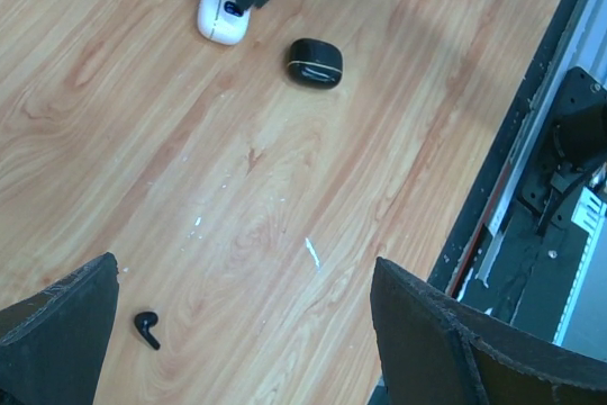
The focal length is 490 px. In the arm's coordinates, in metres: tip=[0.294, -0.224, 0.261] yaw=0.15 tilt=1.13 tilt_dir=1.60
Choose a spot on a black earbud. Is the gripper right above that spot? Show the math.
Black earbud: pixel (145, 320)
Going straight down, the gripper lands at: (161, 299)
Gap right in the image ≈ -0.013 m
Gap up in the image ≈ -0.016 m
Image right, in the arm's axes = (cos(yaw), sin(yaw)) = (cos(0.15), sin(0.15)) = (0.989, 0.149)
Image up, in the arm's axes = (-sin(yaw), cos(yaw)) = (-0.149, 0.989)
Move = gap right · image right + gap up · image up = -0.013 · (0.989, 0.149) + (-0.016) · (-0.149, 0.989) = (-0.010, -0.018) m
Target = tip + move = (0.294, -0.224) + (-0.010, -0.018) = (0.284, -0.242) m
Length of the move = √((-0.010)² + (-0.018)²) = 0.021 m
Lined up (within 0.02 m)? 0.021 ≥ 0.02, so no
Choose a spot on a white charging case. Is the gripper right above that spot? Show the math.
White charging case: pixel (220, 19)
Going straight down, the gripper lands at: (161, 299)
Gap right in the image ≈ 0.037 m
Gap up in the image ≈ 0.239 m
Image right, in the arm's axes = (cos(yaw), sin(yaw)) = (cos(0.15), sin(0.15)) = (0.989, 0.149)
Image up, in the arm's axes = (-sin(yaw), cos(yaw)) = (-0.149, 0.989)
Move = gap right · image right + gap up · image up = 0.037 · (0.989, 0.149) + 0.239 · (-0.149, 0.989) = (0.001, 0.242) m
Target = tip + move = (0.294, -0.224) + (0.001, 0.242) = (0.295, 0.018) m
Length of the move = √(0.001² + 0.242²) = 0.242 m
Lined up (within 0.02 m)? 0.242 ≥ 0.02, so no
